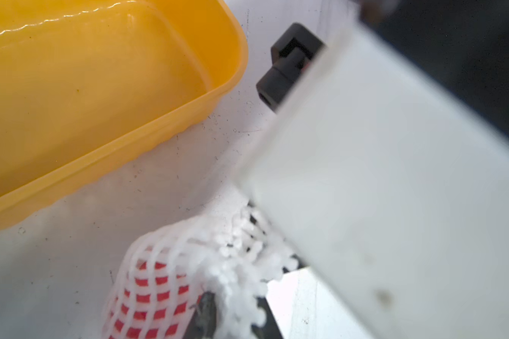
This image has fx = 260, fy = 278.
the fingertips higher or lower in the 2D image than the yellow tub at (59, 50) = Lower.
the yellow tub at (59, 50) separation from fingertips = 237 millimeters.
